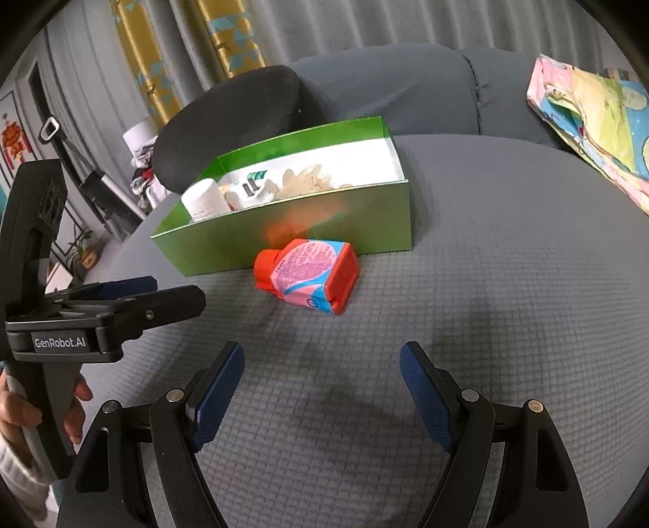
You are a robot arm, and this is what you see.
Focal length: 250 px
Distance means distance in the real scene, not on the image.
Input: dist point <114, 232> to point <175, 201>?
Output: 172.8 cm
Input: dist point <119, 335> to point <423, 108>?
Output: 56.4 cm
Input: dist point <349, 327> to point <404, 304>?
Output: 4.4 cm
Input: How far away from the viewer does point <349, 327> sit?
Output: 17.7 cm
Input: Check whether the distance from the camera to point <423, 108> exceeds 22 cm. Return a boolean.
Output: true
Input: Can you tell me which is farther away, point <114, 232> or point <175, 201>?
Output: point <114, 232>
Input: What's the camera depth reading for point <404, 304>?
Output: 17.7 cm
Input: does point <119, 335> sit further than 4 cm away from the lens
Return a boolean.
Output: true
